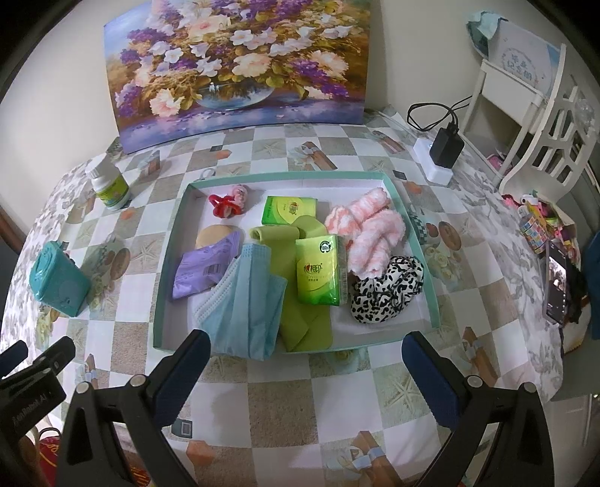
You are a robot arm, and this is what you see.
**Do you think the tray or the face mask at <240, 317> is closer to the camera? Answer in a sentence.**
The face mask is closer.

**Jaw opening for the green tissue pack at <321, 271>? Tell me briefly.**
About 0.048 meters across.

